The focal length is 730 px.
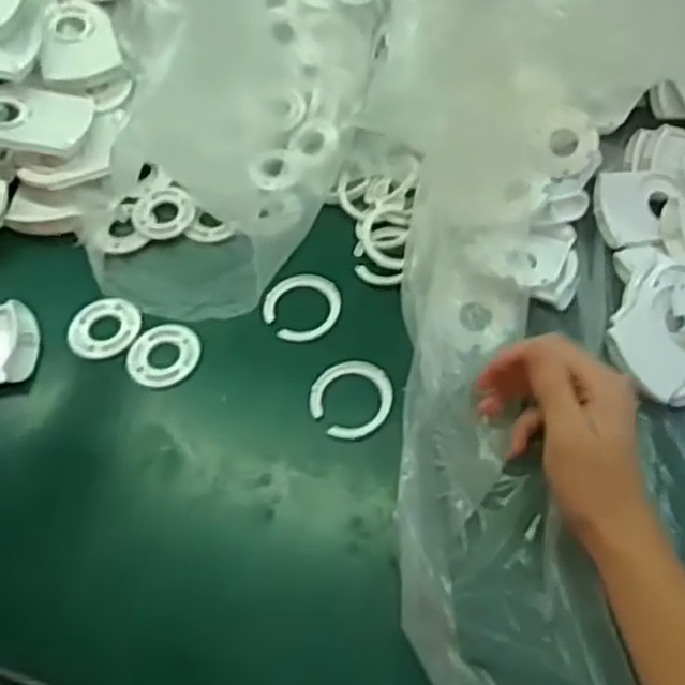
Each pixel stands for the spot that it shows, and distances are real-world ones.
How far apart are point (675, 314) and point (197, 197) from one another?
1.190ft

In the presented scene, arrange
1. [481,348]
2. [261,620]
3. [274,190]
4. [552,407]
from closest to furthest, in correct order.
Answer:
1. [552,407]
2. [261,620]
3. [481,348]
4. [274,190]

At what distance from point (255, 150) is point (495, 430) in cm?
29.0

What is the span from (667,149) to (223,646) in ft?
1.50

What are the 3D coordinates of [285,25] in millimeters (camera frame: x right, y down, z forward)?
(-50, -281, 627)

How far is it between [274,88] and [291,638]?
0.41 meters

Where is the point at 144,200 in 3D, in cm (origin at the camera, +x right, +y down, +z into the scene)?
(-14.7, -11.3, 58.5)

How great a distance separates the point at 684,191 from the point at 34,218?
1.634 feet

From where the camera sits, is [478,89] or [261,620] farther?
[478,89]

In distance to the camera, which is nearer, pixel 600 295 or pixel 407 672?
pixel 407 672

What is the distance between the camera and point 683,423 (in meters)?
0.48

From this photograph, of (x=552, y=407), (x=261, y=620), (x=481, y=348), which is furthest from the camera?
(x=481, y=348)

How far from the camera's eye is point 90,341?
0.54 meters

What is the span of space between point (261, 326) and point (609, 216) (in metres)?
0.27

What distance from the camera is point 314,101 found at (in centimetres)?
60.2

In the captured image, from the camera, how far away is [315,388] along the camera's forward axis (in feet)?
1.65

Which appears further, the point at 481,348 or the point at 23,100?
the point at 23,100

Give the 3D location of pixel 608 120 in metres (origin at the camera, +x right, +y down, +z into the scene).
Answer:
(0.215, -0.180, 0.549)

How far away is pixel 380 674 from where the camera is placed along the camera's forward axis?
1.409 feet

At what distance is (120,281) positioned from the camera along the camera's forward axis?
561mm

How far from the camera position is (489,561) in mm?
438

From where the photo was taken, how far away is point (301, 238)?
1.840 ft

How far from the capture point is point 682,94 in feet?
1.90
